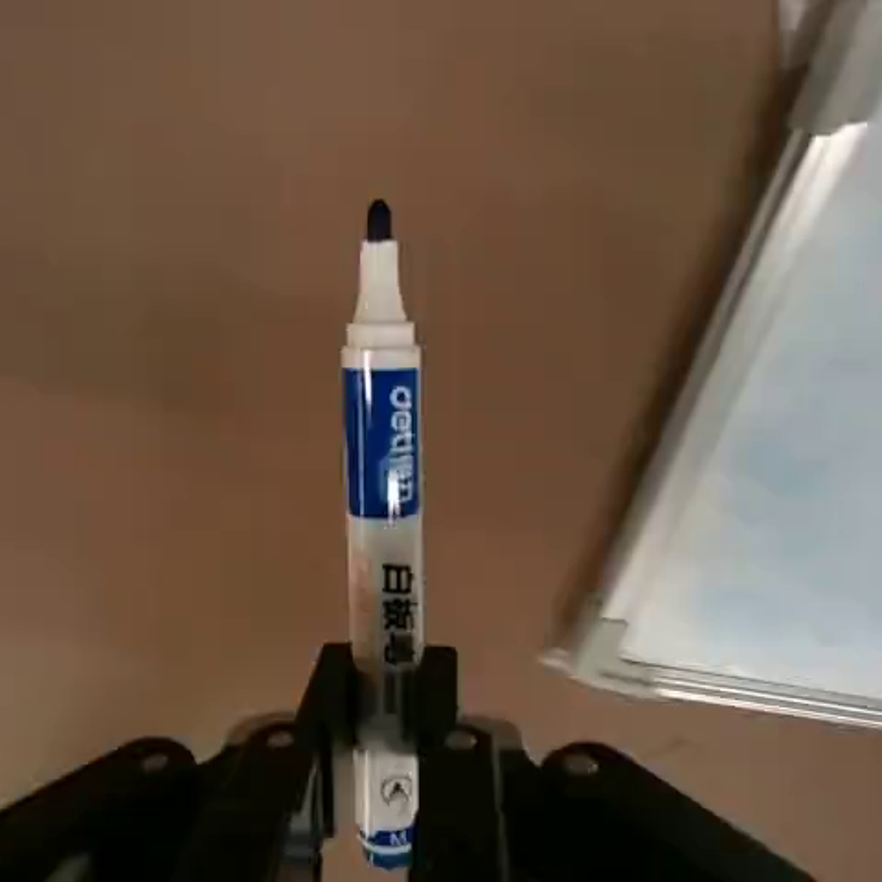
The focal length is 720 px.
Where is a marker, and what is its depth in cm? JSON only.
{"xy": [379, 357], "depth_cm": 12.0}
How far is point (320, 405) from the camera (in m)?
0.29
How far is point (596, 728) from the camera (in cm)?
38.4
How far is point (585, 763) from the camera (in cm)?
10.1
